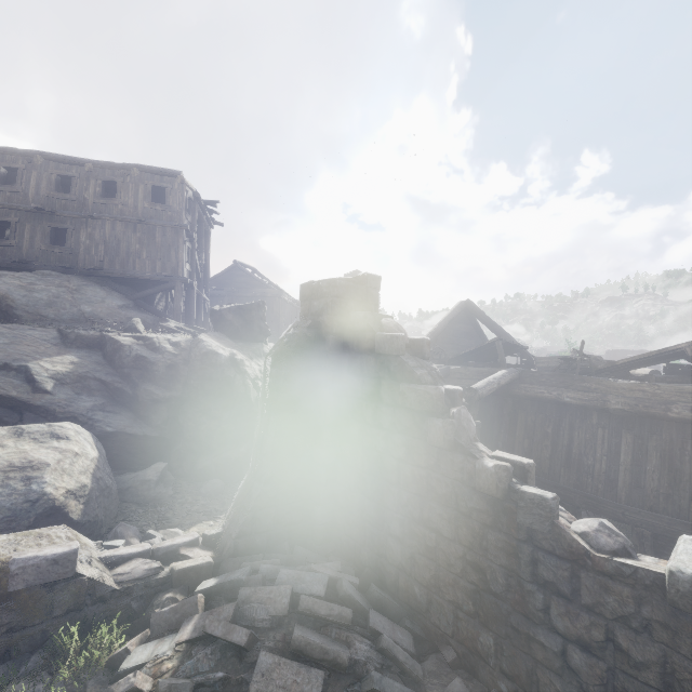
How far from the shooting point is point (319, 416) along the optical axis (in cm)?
671

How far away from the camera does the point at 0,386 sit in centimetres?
955

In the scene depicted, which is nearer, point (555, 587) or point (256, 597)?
point (555, 587)

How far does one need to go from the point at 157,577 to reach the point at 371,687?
134 inches

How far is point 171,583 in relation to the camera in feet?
17.2

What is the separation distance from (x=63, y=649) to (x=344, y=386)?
514cm

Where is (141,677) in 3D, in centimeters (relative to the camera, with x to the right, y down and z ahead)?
(-218, 353, 369)

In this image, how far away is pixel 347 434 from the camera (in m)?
6.46

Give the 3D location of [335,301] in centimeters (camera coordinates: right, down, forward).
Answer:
(-20, -87, 674)

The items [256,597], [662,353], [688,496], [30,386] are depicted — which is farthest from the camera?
[30,386]

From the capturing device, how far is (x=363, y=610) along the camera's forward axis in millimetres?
4770

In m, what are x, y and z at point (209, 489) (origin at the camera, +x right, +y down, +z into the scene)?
(-4.12, 4.32, 10.43)

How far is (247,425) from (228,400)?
1140mm

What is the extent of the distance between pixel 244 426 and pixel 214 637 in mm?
8540

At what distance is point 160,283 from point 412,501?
65.0 ft

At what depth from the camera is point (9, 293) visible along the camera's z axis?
14.0 m

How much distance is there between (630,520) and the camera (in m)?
7.93

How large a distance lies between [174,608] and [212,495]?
234 inches

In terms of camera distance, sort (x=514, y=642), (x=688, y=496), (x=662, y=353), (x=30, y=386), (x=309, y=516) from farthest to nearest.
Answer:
(x=30, y=386), (x=662, y=353), (x=688, y=496), (x=309, y=516), (x=514, y=642)

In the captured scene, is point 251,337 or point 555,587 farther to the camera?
point 251,337

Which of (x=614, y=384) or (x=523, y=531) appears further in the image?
(x=614, y=384)

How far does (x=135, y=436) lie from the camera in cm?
1091

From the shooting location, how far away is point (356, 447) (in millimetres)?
6270
